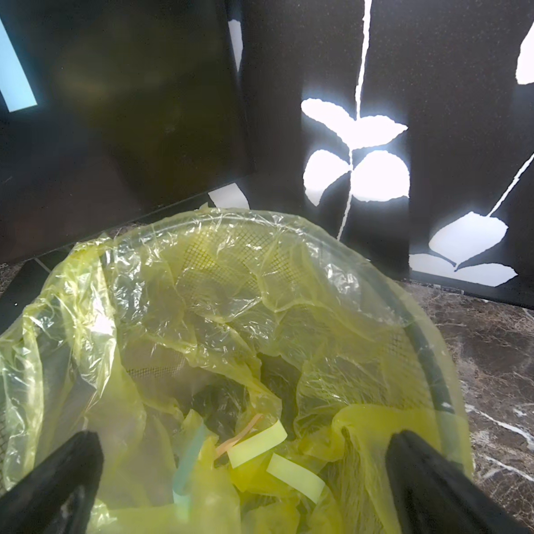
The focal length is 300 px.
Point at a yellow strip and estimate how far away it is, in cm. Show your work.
Pixel: (296, 475)
Edges: (270, 460), (321, 492)
Apparent size = √((321 − 270)² + (492 − 460)²) = 60 px
Real size ≈ 5.9 cm
Depth = focal length × real size / apparent size = 300 × 5.9 / 60 = 29.5 cm
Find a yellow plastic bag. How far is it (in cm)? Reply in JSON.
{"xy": [207, 323], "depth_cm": 28.9}
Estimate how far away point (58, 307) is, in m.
0.187
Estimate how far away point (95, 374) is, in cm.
20.2
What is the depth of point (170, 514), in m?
0.175
